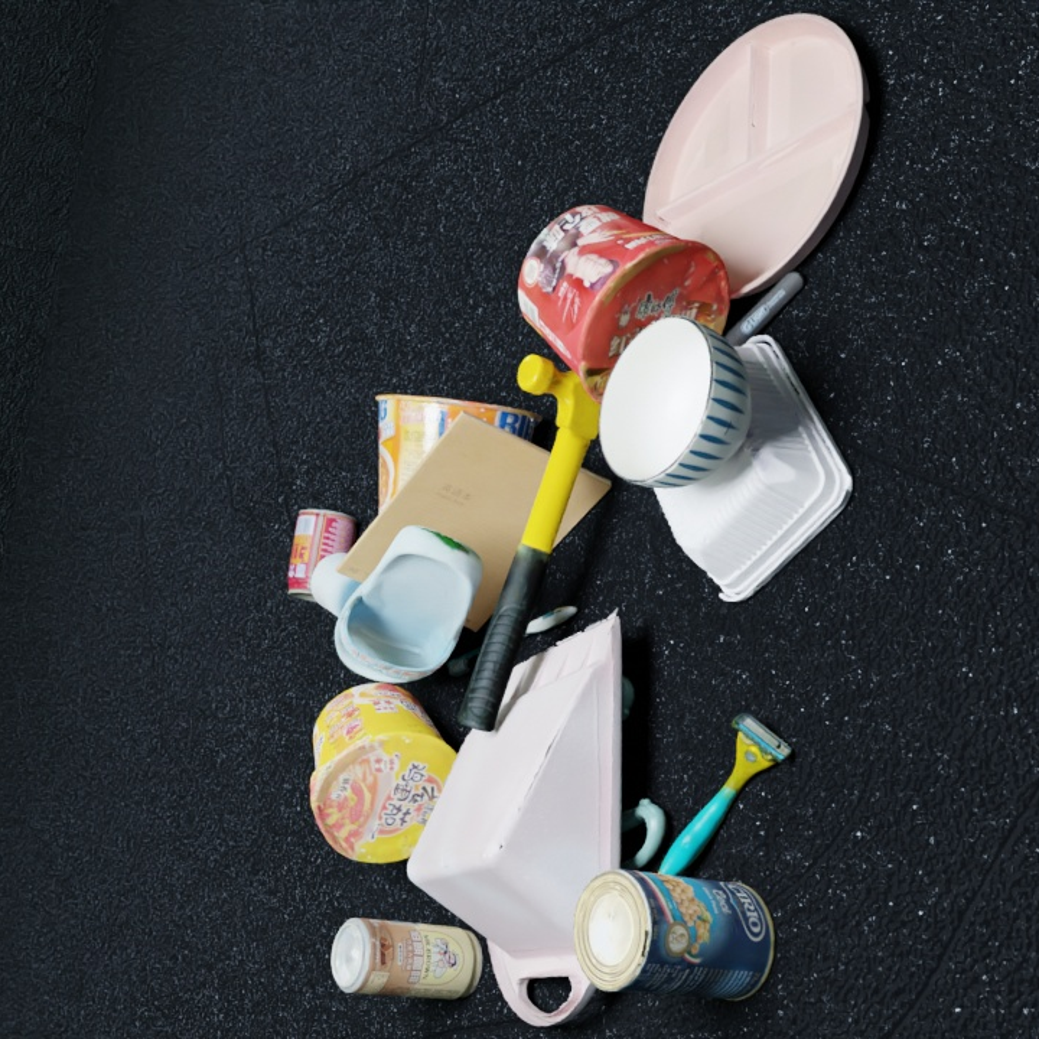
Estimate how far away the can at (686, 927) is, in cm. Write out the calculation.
Opposite edges: (573, 927), (774, 941)
Physical size ≈ 12.9 cm
Size in pixels = √((774 - 573)² + (941 - 927)²) = 201 px
Focal length ≈ 1320 px
Depth = focal length × physical size / size in pixels = 1320 × 12.9 / 201 = 84.7 cm
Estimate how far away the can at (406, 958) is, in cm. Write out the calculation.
Opposite edges: (330, 952), (482, 967)
Physical size ≈ 12.6 cm
Size in pixels = √((482 - 330)² + (967 - 952)²) = 153 px
Depth = focal length × physical size / size in pixels = 1320 × 12.6 / 153 = 108.7 cm
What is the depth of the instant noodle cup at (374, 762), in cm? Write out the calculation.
Opposite edges: (382, 683), (382, 863)
Physical size ≈ 16.3 cm
Size in pixels = 863 - 683 = 180 px
Depth = focal length × physical size / size in pixels = 1320 × 16.3 / 180 = 119.5 cm
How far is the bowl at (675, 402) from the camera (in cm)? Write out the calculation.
Opposite edges: (675, 317), (675, 487)
Physical size ≈ 11.6 cm
Size in pixels = 487 - 317 = 170 px
Depth = focal length × physical size / size in pixels = 1320 × 11.6 / 170 = 90.1 cm
